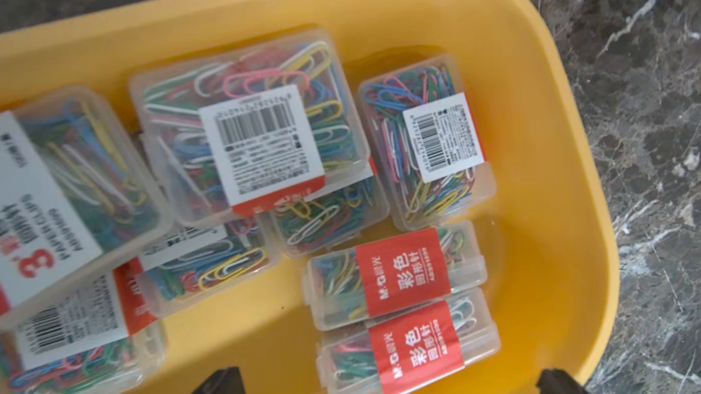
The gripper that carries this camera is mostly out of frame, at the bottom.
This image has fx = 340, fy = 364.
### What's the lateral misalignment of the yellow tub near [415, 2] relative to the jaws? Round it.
right: 1 cm

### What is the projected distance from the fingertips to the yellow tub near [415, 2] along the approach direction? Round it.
9 cm

